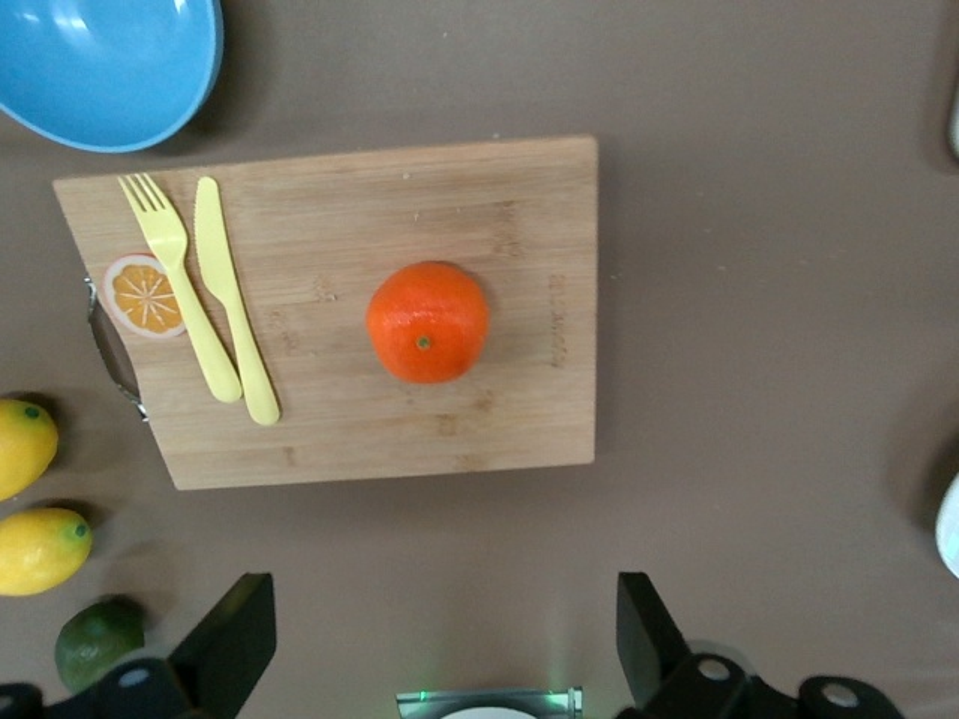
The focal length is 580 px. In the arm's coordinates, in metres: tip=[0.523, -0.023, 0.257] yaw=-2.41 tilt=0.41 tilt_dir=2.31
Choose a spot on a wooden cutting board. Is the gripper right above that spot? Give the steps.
Wooden cutting board: at (321, 228)
Spot straight below the gripper: (463, 311)
Error right in the picture: about -0.089 m
Error up in the picture: about 0.037 m
Picture right, in the arm's axes = (cos(yaw), sin(yaw)) = (cos(-2.41), sin(-2.41)) = (-0.744, -0.668)
Picture up, in the arm's axes = (-sin(yaw), cos(yaw)) = (0.668, -0.744)
Move = error right * picture right + error up * picture up = -0.089 * (-0.744, -0.668) + 0.037 * (0.668, -0.744) = (0.091, 0.032) m
New position = tip + move = (0.523, -0.023) + (0.091, 0.032) = (0.614, 0.009) m
Length of the move = sqrt(0.091^2 + 0.032^2) = 0.096 m
Lined up (within 0.02 m)? 0.096 >= 0.02, so no
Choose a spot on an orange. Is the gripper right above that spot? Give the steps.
Orange: at (427, 315)
Spot straight below the gripper: (463, 311)
Error right in the picture: about -0.020 m
Error up in the picture: about 0.000 m
Picture right, in the arm's axes = (cos(yaw), sin(yaw)) = (cos(-2.41), sin(-2.41)) = (-0.744, -0.668)
Picture up, in the arm's axes = (-sin(yaw), cos(yaw)) = (0.668, -0.744)
Move = error right * picture right + error up * picture up = -0.020 * (-0.744, -0.668) + 0.000 * (0.668, -0.744) = (0.015, 0.013) m
New position = tip + move = (0.523, -0.023) + (0.015, 0.013) = (0.538, -0.010) m
Length of the move = sqrt(0.015^2 + 0.013^2) = 0.01985 m
Lined up (within 0.02 m)? 0.01985 < 0.02, so yes
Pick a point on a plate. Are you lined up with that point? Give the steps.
Plate: at (101, 75)
Spot straight below the gripper: (463, 311)
Error right in the picture: about -0.199 m
Error up in the picture: about 0.126 m
Picture right, in the arm's axes = (cos(yaw), sin(yaw)) = (cos(-2.41), sin(-2.41)) = (-0.744, -0.668)
Picture up, in the arm's axes = (-sin(yaw), cos(yaw)) = (0.668, -0.744)
Move = error right * picture right + error up * picture up = -0.199 * (-0.744, -0.668) + 0.126 * (0.668, -0.744) = (0.232, 0.039) m
New position = tip + move = (0.523, -0.023) + (0.232, 0.039) = (0.755, 0.016) m
Length of the move = sqrt(0.232^2 + 0.039^2) = 0.235 m
Lined up (within 0.02 m)? 0.235 >= 0.02, so no
